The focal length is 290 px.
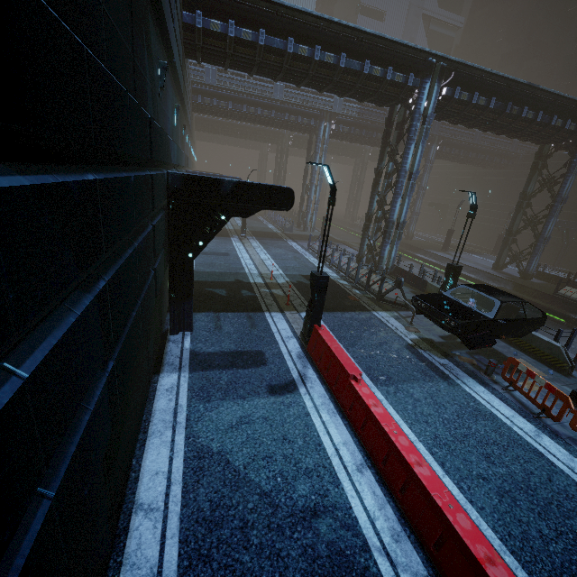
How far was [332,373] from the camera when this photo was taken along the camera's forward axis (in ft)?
25.5

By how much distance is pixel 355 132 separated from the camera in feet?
99.5

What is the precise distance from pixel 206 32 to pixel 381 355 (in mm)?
15225

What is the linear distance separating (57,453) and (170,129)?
11601 millimetres

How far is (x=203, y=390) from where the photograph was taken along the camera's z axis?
23.5 ft

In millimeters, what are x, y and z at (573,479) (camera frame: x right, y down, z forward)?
(6027, 4028, 6094)

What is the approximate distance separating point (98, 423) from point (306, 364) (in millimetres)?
6614

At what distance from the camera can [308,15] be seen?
506 inches

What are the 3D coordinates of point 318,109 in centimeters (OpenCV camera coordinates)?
(295, -1748, 2817)

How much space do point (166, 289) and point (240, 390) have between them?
500 centimetres

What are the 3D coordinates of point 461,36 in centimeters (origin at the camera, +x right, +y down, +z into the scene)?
(3377, -4929, 5644)

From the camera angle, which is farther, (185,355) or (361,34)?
(361,34)

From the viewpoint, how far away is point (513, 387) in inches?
341

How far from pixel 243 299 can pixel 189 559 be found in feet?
30.5

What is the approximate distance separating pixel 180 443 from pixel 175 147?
31.1 feet

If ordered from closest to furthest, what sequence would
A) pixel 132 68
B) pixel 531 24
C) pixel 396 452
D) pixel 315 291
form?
pixel 132 68
pixel 396 452
pixel 315 291
pixel 531 24

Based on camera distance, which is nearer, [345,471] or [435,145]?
[345,471]

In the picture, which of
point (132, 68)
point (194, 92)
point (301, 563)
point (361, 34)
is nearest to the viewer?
point (301, 563)

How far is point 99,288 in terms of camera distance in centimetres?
264

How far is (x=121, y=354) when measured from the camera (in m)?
3.43

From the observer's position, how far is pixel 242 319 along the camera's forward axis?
35.9 feet

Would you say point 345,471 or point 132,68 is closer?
point 132,68

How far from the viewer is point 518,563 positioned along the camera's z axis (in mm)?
4504
